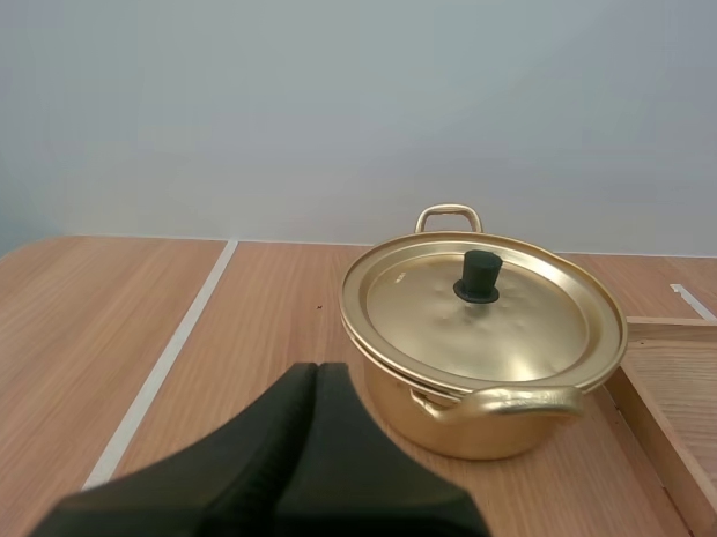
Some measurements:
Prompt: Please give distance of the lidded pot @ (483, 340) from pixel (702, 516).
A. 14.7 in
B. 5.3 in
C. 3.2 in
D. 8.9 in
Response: B

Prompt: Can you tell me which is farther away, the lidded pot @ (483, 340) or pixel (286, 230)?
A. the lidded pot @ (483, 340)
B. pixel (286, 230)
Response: B

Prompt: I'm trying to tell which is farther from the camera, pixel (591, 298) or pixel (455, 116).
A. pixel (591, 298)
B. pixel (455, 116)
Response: B

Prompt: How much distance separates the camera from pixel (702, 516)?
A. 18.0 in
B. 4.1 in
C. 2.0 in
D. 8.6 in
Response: D

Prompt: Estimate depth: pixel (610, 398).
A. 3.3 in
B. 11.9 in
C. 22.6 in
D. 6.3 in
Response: B

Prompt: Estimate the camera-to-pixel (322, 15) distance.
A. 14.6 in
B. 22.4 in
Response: A

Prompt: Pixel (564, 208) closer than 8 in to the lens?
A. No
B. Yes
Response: A

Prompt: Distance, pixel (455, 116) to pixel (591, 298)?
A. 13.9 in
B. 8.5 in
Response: B

